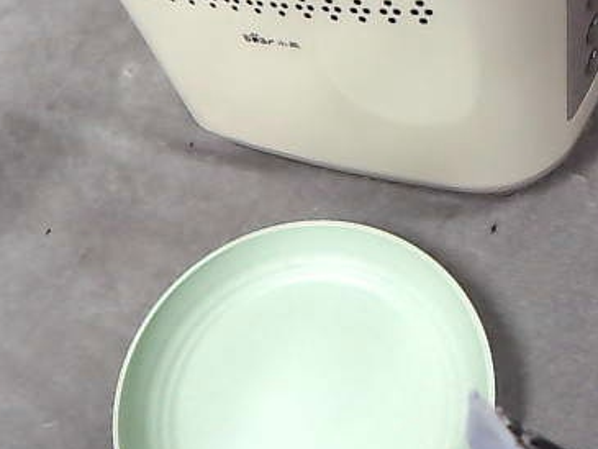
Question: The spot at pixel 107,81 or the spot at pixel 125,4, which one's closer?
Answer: The spot at pixel 125,4.

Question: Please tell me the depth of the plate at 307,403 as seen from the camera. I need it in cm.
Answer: 38.7 cm.

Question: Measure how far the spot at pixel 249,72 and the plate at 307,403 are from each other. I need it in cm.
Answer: 17.9 cm.

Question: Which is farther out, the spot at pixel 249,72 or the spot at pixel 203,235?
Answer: The spot at pixel 203,235.

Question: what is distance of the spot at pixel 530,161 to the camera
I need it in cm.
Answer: 39.0 cm.

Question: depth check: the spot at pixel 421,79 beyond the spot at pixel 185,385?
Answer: Nope.

